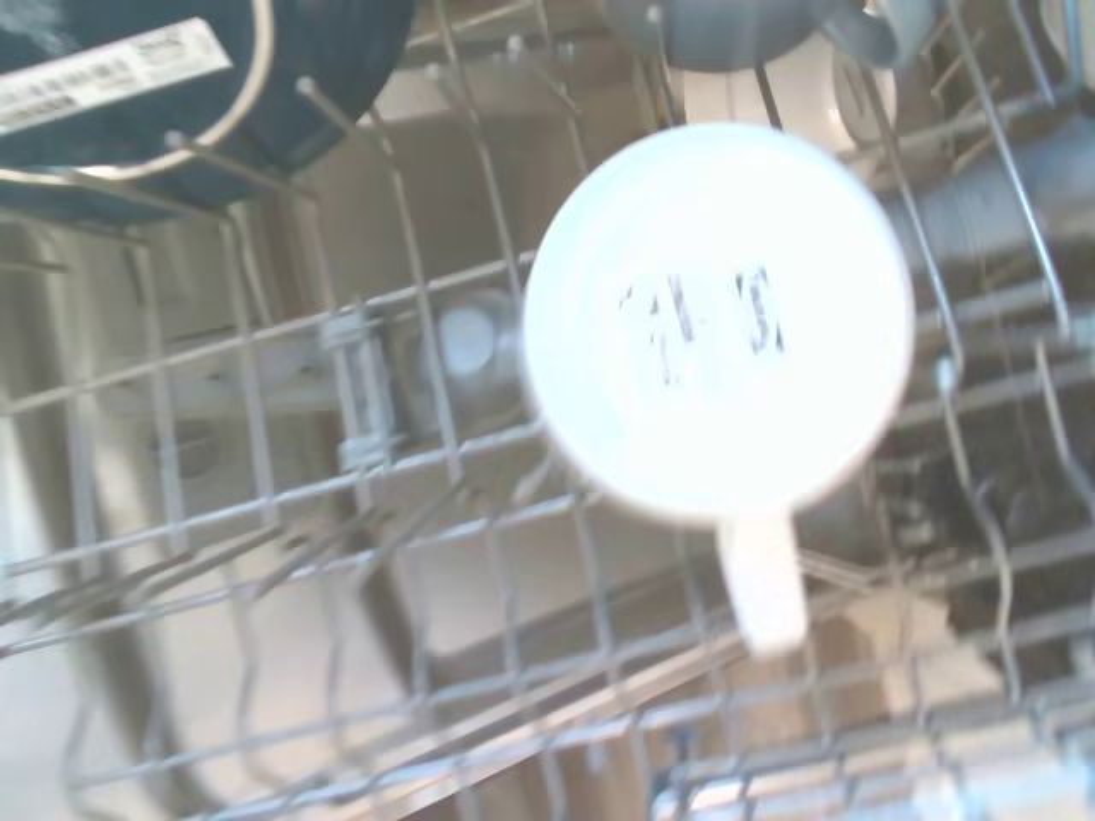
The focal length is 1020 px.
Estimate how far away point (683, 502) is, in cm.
23.4
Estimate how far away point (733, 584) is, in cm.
26.5
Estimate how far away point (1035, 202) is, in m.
0.325
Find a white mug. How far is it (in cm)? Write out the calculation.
Location: (716, 334)
Edge pixels: (643, 511), (795, 137)
Apparent span = √((795 − 643)² + (511 − 137)²) = 404 px
Actual span ≈ 9.1 cm
Depth = focal length × actual span / apparent span = 1020 × 9.1 / 404 = 23.0 cm
